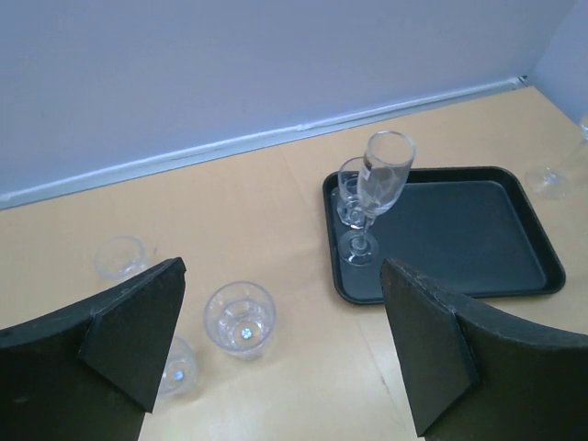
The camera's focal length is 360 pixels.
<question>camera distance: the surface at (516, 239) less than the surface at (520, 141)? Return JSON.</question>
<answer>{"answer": true}</answer>
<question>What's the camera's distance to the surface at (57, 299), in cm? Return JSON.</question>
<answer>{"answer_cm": 51.3}</answer>
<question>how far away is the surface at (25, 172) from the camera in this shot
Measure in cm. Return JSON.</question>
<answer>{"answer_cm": 60.3}</answer>
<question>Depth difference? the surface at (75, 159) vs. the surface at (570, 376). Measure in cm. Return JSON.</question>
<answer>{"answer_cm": 56.6}</answer>
